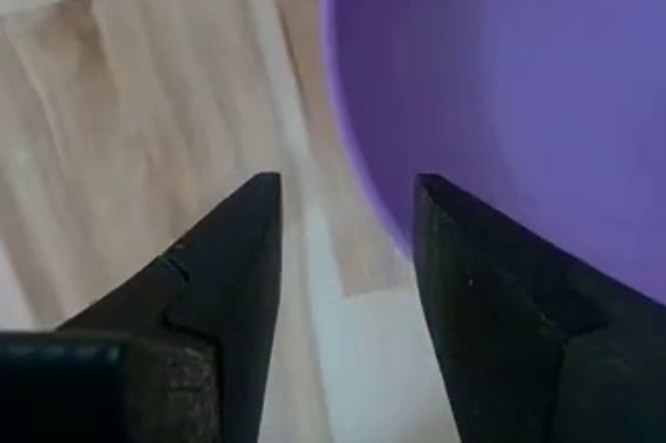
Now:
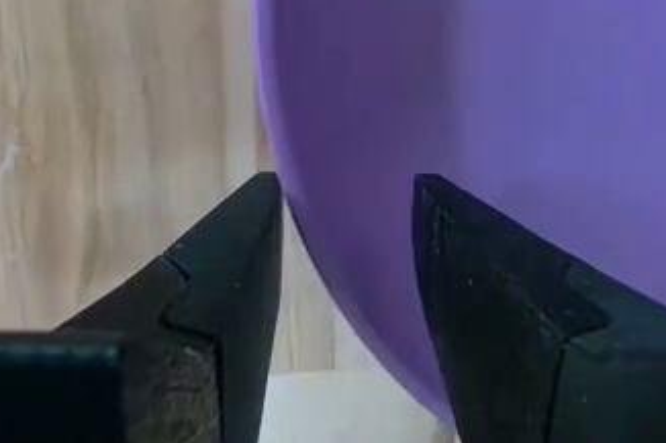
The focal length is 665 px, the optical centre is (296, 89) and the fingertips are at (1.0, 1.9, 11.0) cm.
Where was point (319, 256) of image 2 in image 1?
[387, 200]
